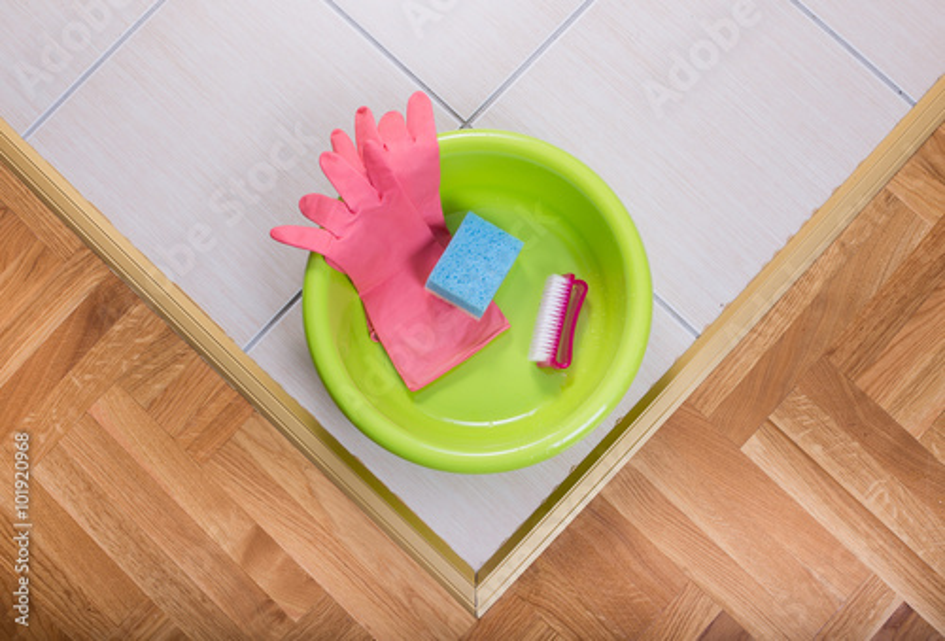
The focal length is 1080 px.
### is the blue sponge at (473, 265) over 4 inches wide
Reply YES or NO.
NO

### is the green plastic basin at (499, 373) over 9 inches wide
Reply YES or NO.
YES

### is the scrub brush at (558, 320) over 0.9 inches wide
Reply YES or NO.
YES

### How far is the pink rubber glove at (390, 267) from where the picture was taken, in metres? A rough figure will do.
~1.16 metres

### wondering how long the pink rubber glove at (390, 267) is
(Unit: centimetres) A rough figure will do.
~26 centimetres

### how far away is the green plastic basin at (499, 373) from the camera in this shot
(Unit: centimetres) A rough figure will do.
~120 centimetres

